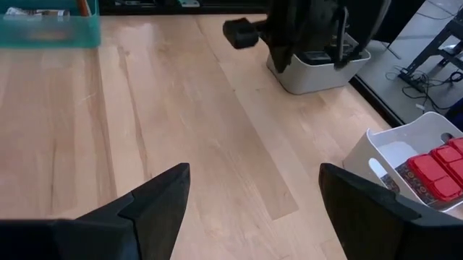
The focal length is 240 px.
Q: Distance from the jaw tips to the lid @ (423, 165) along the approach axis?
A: 7.7 in.
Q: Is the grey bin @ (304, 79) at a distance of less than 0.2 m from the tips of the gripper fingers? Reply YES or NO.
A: NO.
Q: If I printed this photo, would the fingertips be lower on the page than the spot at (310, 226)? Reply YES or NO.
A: NO.
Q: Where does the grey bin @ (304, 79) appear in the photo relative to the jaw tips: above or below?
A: Above.
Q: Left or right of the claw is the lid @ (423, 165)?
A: Right.
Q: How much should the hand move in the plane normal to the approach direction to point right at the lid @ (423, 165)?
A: Right 10.1 in / down 4.1 in.
